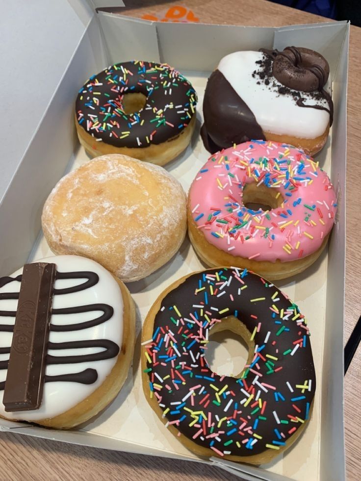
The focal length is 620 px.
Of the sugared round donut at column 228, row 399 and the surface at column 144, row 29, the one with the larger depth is the surface at column 144, row 29.
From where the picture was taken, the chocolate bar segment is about 0.30 m away.
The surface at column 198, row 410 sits 0.30 m from the camera.
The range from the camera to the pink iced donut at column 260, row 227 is 0.34 m.
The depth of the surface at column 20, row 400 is 0.29 m.
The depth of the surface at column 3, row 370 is 0.31 m.
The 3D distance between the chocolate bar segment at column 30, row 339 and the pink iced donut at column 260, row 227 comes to 0.13 m.
